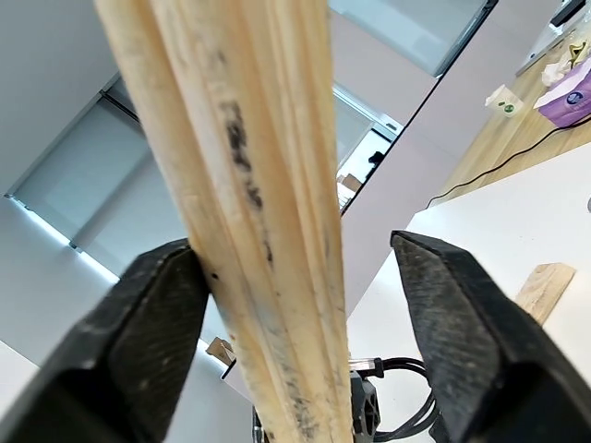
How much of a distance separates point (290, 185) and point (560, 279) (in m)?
0.391

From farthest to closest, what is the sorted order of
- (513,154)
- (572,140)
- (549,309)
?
(513,154) > (572,140) > (549,309)

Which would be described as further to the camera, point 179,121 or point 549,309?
point 549,309

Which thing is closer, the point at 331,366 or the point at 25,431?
the point at 25,431

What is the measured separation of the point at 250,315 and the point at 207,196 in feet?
0.122

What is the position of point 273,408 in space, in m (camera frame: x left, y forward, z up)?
(0.010, 0.100, -0.063)

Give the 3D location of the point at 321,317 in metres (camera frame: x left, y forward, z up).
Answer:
(-0.006, 0.085, -0.026)

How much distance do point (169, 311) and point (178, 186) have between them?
0.100ft

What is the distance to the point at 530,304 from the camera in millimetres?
322

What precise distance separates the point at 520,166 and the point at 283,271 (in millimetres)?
717

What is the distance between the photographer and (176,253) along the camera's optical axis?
7.4 cm

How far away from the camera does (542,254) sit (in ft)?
1.199

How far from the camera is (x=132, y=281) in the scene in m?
0.065

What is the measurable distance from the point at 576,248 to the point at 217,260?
0.423m

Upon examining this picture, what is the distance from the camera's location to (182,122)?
0.198 ft

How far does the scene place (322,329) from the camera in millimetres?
87

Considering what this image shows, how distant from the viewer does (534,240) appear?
1.291 ft

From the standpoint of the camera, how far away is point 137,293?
0.061 metres

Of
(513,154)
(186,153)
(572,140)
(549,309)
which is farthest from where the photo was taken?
(513,154)

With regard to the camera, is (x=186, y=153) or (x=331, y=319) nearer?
(x=186, y=153)

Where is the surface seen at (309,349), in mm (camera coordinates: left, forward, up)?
(-3, 90, -38)

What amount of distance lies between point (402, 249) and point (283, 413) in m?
0.071

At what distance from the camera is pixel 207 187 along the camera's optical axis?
0.066m
